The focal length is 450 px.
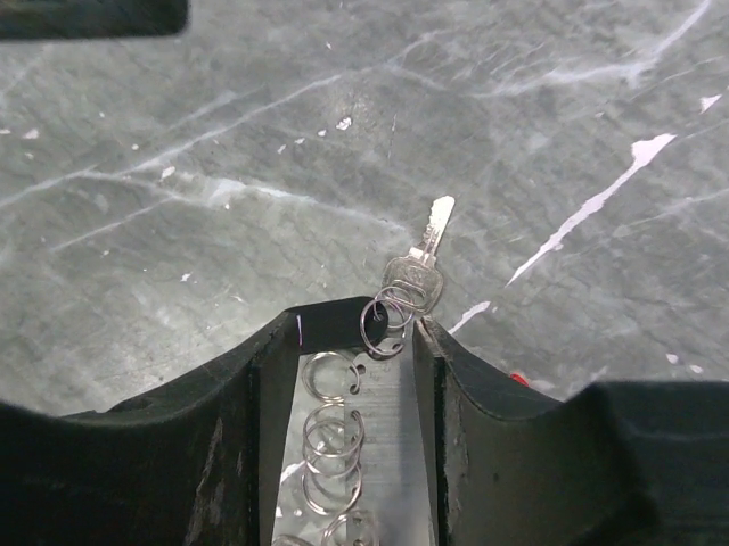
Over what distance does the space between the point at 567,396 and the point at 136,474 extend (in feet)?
0.57

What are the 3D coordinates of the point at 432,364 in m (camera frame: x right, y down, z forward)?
(0.015, 0.024, 0.112)

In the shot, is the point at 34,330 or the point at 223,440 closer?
the point at 223,440

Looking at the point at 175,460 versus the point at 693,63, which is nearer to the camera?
the point at 175,460

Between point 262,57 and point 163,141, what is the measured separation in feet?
0.20

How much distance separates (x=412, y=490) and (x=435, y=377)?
0.325 feet

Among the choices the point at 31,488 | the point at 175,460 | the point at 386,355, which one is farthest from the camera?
the point at 386,355

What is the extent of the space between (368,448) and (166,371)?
0.09 meters

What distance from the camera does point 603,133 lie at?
0.20 meters

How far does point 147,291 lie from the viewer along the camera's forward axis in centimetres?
19.4

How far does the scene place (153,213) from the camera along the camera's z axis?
199mm

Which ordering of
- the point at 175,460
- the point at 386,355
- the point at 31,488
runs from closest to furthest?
the point at 31,488 → the point at 175,460 → the point at 386,355

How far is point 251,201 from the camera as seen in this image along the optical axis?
199 millimetres

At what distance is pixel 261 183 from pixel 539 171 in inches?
4.87

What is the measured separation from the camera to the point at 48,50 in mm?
209

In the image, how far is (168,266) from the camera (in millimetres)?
196

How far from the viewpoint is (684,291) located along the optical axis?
0.19 m

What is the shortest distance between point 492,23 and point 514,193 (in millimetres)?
83

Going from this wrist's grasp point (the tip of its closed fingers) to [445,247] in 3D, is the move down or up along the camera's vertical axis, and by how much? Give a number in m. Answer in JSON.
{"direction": "up", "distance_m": 0.027}

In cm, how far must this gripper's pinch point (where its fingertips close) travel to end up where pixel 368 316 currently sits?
3.9

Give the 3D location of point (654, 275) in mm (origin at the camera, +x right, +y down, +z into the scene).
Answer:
(121, 3, 191)

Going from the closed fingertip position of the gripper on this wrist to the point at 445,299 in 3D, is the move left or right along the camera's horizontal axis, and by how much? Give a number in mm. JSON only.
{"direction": "right", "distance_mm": 34}

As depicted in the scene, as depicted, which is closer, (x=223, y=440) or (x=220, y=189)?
(x=223, y=440)

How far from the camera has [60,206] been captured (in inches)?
7.87

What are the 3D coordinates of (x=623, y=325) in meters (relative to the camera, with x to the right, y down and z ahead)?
(0.107, 0.024, 0.189)

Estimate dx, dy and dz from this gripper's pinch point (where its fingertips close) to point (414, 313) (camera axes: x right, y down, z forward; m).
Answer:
(0.021, 0.002, 0.042)

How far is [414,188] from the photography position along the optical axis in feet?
0.65
